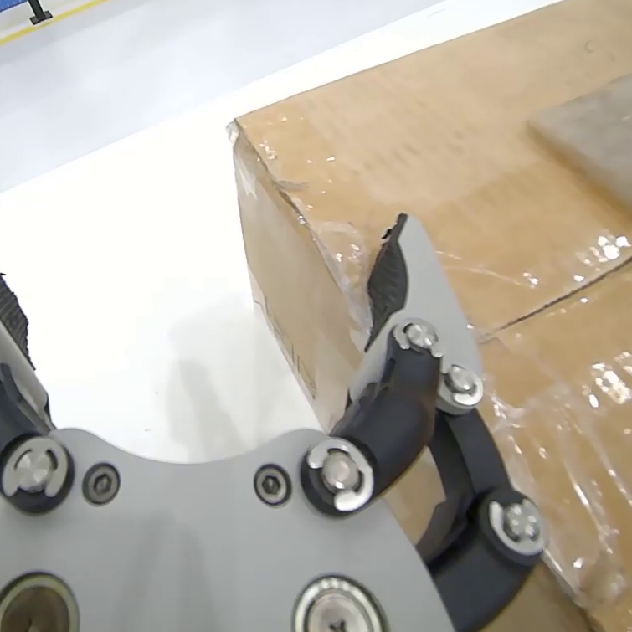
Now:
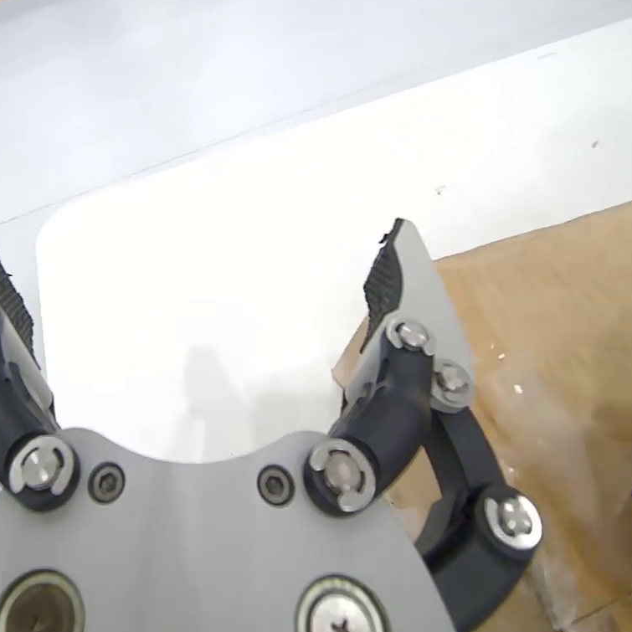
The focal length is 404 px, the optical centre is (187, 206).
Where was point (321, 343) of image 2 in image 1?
[242, 278]
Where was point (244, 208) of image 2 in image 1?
[163, 174]
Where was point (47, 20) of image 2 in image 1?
[0, 79]
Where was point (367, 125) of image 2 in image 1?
[276, 90]
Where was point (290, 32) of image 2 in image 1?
[232, 61]
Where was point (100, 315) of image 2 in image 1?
[22, 289]
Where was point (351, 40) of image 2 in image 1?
[289, 61]
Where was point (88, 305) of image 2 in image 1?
[10, 283]
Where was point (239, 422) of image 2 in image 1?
[163, 364]
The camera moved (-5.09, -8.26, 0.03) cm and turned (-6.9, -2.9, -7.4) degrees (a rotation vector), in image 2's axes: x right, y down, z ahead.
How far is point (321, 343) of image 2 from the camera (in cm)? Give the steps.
Same point in image 1: (242, 278)
Lens distortion: small
Corrected for the turn = (242, 278) rotated by (6.9, 2.9, 7.4) degrees = (255, 237)
Shift in y = 237 − 343 = -106 px
Pixels from centre = 237 − 206 = 31 px
Depth = (focal length × move down − pixels from centre × move ahead) / shift = (404 × (-8.26) − 31 × 0.03) / (-106) = (-3337.04 − 0.93) / (-106) = -3337.97 / (-106) = 31.5 cm
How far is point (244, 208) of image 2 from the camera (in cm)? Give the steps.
Same point in image 1: (163, 174)
Lens distortion: small
Corrected for the turn = (163, 174) rotated by (6.9, 2.9, 7.4) degrees = (191, 123)
Shift in y = 123 − 208 = -85 px
Pixels from centre = 123 − 206 = -83 px
Depth = (focal length × move down − pixels from centre × move ahead) / shift = (404 × (-8.26) − (-83) × 0.03) / (-85) = (-3337.04 − (-2.49)) / (-85) = -3334.55 / (-85) = 39.2 cm
